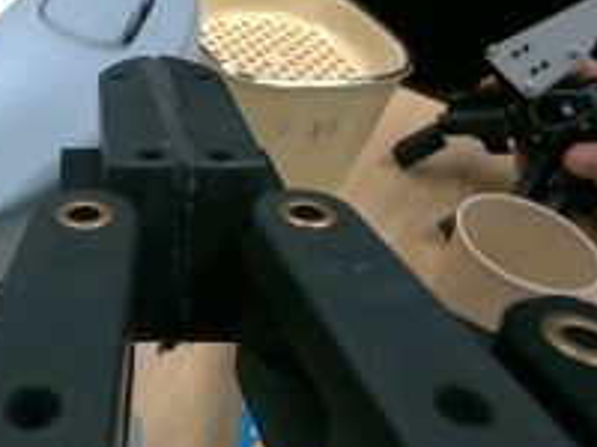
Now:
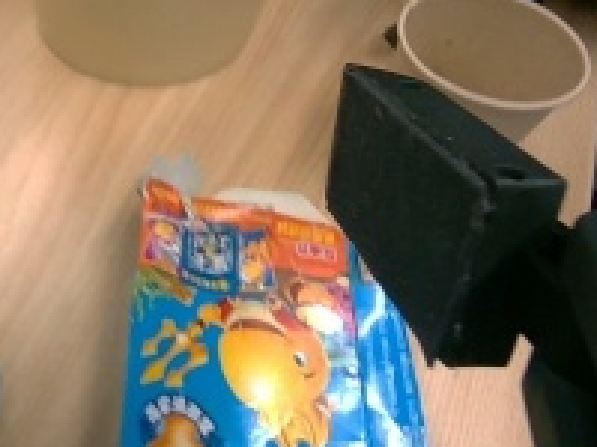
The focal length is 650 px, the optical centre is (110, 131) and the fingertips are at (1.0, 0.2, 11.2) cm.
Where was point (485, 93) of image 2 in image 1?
[524, 279]
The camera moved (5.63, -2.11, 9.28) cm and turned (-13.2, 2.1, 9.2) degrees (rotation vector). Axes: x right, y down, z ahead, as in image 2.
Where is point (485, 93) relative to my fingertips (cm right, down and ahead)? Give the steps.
Match in image 1: (524, 279)
Lens distortion: small, but the point shifts too little to triangulate reliably
Depth: about 30.9 cm
Right of the camera = (x - centre x) * depth / focal length = (485 - 110) * 30.9 / 650 = 17.8 cm
Down from the camera = (y - centre y) * depth / focal length = (93 - 131) * 30.9 / 650 = -1.8 cm
Offset = (right, down, depth) - fingertips = (17.8, -1.8, 30.9) - (1.0, 0.2, 11.2) = (16.8, -2.0, 19.7) cm
Between the fingers? no
